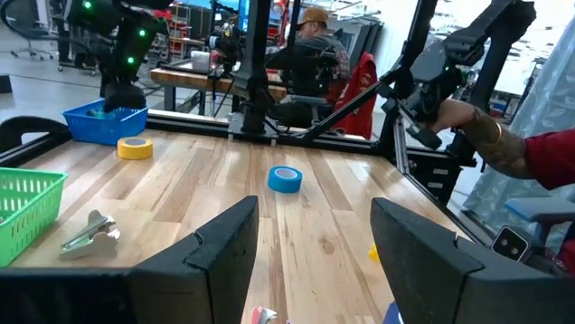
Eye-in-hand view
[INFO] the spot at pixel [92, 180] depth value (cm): 47
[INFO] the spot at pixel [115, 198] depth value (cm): 43
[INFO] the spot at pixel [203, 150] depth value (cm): 66
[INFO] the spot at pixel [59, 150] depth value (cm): 55
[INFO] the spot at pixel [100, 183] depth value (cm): 46
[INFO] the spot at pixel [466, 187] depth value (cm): 222
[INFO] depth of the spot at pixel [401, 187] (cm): 63
